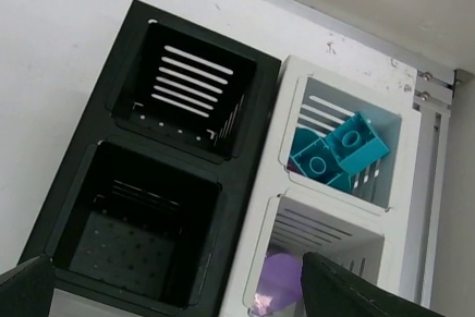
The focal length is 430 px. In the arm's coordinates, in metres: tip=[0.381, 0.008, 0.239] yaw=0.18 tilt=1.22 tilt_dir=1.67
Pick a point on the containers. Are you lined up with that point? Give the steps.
Containers: at (169, 184)
Spot straight below the gripper: (145, 298)
Error right in the image ≈ 0.016 m
Error up in the image ≈ 0.075 m
Image right, in the arm's axes = (cos(yaw), sin(yaw)) = (cos(0.18), sin(0.18)) = (0.984, 0.179)
Image up, in the arm's axes = (-sin(yaw), cos(yaw)) = (-0.179, 0.984)
Move = error right * image right + error up * image up = 0.016 * (0.984, 0.179) + 0.075 * (-0.179, 0.984) = (0.002, 0.077) m
New position = tip + move = (0.381, 0.008) + (0.002, 0.077) = (0.383, 0.085) m
Distance to move = sqrt(0.002^2 + 0.077^2) = 0.077 m
Lined up (within 0.02 m)? 0.077 >= 0.02, so no
